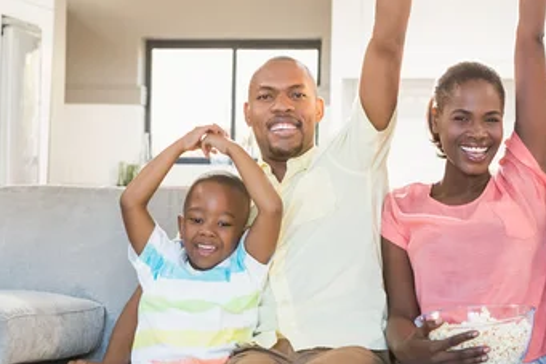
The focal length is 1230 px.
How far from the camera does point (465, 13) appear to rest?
28.4 ft

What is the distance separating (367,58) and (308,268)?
41 cm

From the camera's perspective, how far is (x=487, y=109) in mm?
2289

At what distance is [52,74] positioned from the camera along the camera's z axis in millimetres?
8209

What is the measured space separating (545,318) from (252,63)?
7491 millimetres

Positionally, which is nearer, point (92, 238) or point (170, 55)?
point (92, 238)

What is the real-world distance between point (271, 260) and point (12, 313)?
491 millimetres

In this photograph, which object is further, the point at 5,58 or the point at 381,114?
the point at 5,58

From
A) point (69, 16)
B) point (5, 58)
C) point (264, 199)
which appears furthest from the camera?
point (69, 16)

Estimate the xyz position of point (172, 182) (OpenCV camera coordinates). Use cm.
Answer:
(-74, 0, 905)

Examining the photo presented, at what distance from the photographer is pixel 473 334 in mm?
2037

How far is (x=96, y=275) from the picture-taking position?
2.66 metres

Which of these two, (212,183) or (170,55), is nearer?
(212,183)

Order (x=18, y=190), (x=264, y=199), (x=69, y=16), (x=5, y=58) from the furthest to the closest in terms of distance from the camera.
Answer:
(x=69, y=16)
(x=5, y=58)
(x=18, y=190)
(x=264, y=199)

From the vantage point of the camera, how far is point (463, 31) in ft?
28.3

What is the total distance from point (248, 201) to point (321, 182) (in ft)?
0.47

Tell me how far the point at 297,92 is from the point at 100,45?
7.30m

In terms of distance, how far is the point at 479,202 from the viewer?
7.62 feet

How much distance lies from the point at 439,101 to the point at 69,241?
87 cm

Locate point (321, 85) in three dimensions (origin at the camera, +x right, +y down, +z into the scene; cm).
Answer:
(36, -73, 930)

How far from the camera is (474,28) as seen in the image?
8.63m

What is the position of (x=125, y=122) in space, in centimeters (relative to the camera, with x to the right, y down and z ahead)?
(-113, -46, 952)

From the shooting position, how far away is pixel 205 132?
241 cm
